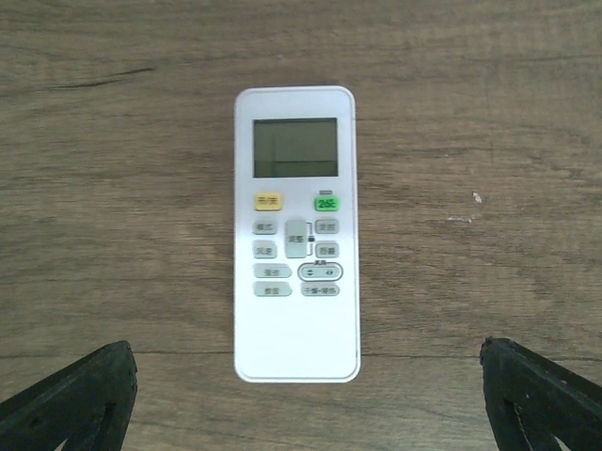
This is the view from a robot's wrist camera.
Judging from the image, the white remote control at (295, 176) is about 13.2cm long.
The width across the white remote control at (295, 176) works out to 5.4cm.
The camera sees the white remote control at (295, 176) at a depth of 16.4cm.
